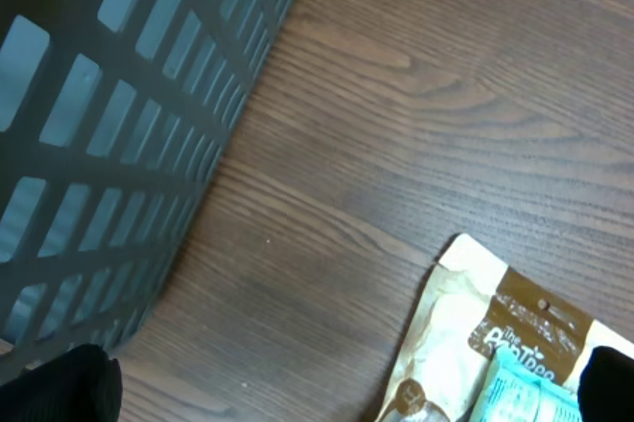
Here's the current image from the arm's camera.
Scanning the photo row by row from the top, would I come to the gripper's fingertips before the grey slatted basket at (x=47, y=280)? No.
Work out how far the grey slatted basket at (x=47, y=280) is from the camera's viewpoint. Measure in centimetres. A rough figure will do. Roughly 16 centimeters.
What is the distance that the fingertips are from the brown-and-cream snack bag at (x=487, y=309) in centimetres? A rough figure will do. 24 centimeters, roughly.
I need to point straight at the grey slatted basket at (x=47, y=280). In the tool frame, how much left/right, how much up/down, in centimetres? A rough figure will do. Move 10 centimeters to the left and 2 centimeters down.
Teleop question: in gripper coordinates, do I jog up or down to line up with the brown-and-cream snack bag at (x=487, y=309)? Move the gripper down.
